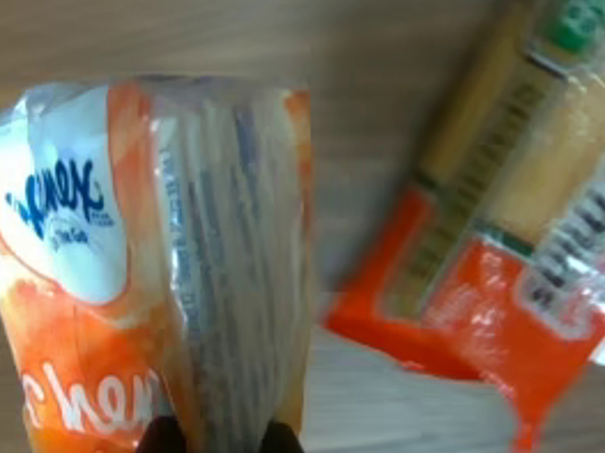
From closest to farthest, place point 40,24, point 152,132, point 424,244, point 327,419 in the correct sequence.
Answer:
point 152,132 < point 424,244 < point 40,24 < point 327,419

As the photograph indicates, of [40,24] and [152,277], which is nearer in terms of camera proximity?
[152,277]

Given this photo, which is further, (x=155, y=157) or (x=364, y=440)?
(x=364, y=440)

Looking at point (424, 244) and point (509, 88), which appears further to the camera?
point (424, 244)

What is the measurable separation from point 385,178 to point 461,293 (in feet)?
0.18

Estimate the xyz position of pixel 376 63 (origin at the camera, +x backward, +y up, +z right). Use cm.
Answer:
(-25.8, 5.6, 2.5)

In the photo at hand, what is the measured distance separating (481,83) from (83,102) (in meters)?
0.17

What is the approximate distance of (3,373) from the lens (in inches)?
13.00

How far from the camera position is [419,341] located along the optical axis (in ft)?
0.84

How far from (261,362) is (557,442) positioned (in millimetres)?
245

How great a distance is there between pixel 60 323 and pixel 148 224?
0.03 metres

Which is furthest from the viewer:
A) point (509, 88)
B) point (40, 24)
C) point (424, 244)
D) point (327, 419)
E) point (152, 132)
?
point (327, 419)

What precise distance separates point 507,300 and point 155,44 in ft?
0.49

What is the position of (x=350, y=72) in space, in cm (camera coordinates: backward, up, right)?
(-26.0, 5.4, 1.6)

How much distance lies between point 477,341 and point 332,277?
0.217 ft

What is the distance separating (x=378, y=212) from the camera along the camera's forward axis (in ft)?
0.91

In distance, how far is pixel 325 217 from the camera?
0.923 feet

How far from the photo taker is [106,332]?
9.2cm

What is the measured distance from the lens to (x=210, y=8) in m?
0.26

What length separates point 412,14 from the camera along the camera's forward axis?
0.25 meters

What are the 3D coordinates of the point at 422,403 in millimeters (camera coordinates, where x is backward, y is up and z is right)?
(-303, -69, 46)

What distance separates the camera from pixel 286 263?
9.0cm

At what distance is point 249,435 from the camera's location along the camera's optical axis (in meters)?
0.09
